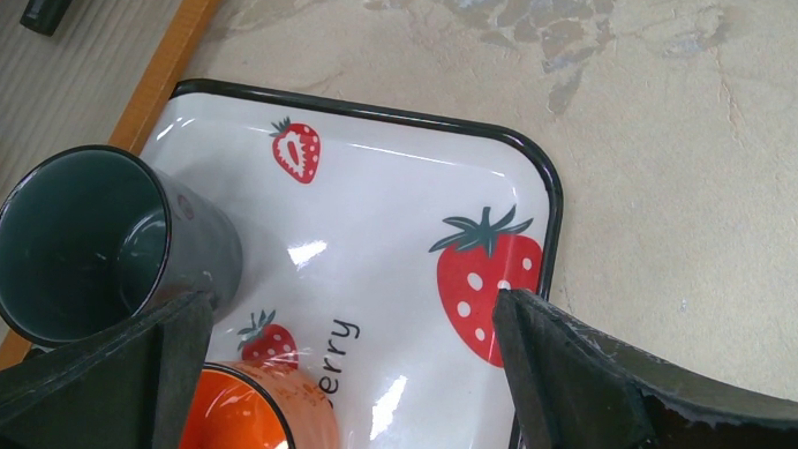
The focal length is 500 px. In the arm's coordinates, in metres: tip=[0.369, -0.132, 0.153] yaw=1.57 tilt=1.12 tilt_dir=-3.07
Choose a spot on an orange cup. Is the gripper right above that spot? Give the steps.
Orange cup: pixel (241, 439)
Spot straight below the gripper: (402, 329)
Error right in the picture ~ -0.088 m
Error up in the picture ~ -0.058 m
Picture right, in the arm's axes = (cos(yaw), sin(yaw)) = (cos(1.57), sin(1.57)) = (0.001, 1.000)
Picture up, in the arm's axes = (-sin(yaw), cos(yaw)) = (-1.000, 0.001)
Move = error right * picture right + error up * picture up = -0.088 * (0.001, 1.000) + (-0.058) * (-1.000, 0.001) = (0.058, -0.088) m
New position = tip + move = (0.369, -0.132) + (0.058, -0.088) = (0.427, -0.220) m
Length of the move = sqrt(0.058**2 + (-0.088)**2) = 0.105 m
Lined up (within 0.02 m)? 0.105 >= 0.02, so no
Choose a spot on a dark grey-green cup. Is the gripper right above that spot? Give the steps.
Dark grey-green cup: pixel (103, 242)
Spot straight below the gripper: (402, 329)
Error right in the picture ~ -0.168 m
Error up in the picture ~ 0.048 m
Picture right, in the arm's axes = (cos(yaw), sin(yaw)) = (cos(1.57), sin(1.57)) = (0.001, 1.000)
Picture up, in the arm's axes = (-sin(yaw), cos(yaw)) = (-1.000, 0.001)
Move = error right * picture right + error up * picture up = -0.168 * (0.001, 1.000) + 0.048 * (-1.000, 0.001) = (-0.048, -0.168) m
New position = tip + move = (0.369, -0.132) + (-0.048, -0.168) = (0.321, -0.300) m
Length of the move = sqrt((-0.048)**2 + (-0.168)**2) = 0.175 m
Lined up (within 0.02 m)? 0.175 >= 0.02, so no
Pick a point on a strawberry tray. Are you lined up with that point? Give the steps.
Strawberry tray: pixel (391, 185)
Spot straight below the gripper: (402, 329)
Error right in the picture ~ -0.005 m
Error up in the picture ~ 0.083 m
Picture right, in the arm's axes = (cos(yaw), sin(yaw)) = (cos(1.57), sin(1.57)) = (0.001, 1.000)
Picture up, in the arm's axes = (-sin(yaw), cos(yaw)) = (-1.000, 0.001)
Move = error right * picture right + error up * picture up = -0.005 * (0.001, 1.000) + 0.083 * (-1.000, 0.001) = (-0.083, -0.005) m
New position = tip + move = (0.369, -0.132) + (-0.083, -0.005) = (0.286, -0.137) m
Length of the move = sqrt((-0.083)**2 + (-0.005)**2) = 0.083 m
Lined up (within 0.02 m)? 0.083 >= 0.02, so no
